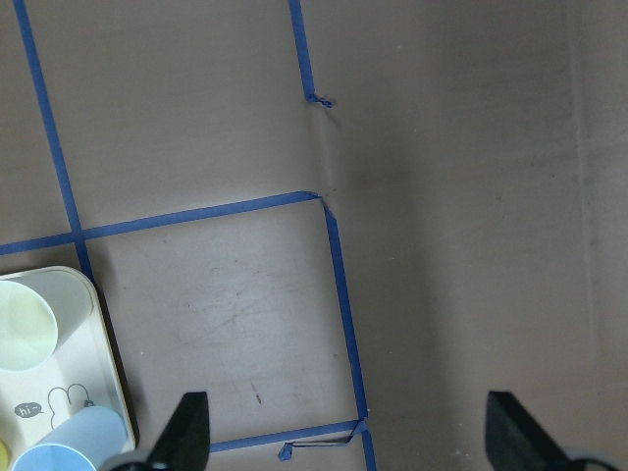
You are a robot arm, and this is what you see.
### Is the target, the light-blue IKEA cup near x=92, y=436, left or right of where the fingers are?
left

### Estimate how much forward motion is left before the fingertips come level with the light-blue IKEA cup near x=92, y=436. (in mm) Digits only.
231

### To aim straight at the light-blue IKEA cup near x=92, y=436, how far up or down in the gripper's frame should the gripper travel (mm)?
down 148

